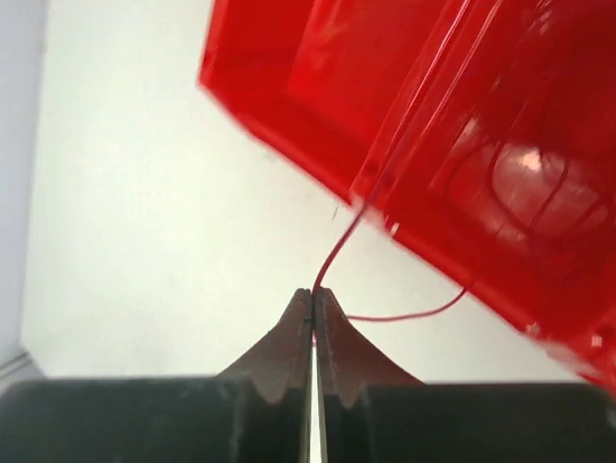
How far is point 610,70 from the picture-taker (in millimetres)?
201

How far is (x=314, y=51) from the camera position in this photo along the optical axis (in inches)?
11.27

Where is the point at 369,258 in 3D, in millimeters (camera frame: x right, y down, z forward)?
(45, 20, 321)

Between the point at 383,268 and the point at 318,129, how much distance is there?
0.357 feet

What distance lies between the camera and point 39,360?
887 millimetres

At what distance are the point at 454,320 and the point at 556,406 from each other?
0.931 feet

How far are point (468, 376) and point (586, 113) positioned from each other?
0.19 meters

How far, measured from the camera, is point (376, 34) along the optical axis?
26.0cm

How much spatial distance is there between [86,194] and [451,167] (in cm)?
43.8

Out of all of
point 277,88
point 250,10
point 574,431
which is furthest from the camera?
point 277,88

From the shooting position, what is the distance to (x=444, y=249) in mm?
243

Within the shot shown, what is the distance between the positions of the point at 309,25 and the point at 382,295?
0.19 metres

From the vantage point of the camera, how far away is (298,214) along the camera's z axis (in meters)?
0.35

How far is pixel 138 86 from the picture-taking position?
40.1 centimetres

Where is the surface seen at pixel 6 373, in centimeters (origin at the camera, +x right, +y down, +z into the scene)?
(-63.5, 30.0, 91.9)

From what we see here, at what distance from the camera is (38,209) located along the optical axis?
24.29 inches

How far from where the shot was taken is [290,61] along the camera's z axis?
29.2 centimetres

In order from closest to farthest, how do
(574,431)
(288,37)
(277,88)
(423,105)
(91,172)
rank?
(574,431)
(423,105)
(288,37)
(277,88)
(91,172)

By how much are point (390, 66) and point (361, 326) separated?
19.6 cm

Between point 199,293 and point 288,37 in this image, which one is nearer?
point 288,37

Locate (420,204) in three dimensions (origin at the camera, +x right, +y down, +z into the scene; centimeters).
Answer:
(6.8, -1.6, 26.3)

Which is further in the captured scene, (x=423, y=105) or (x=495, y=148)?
(x=495, y=148)

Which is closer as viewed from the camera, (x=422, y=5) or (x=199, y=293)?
(x=422, y=5)
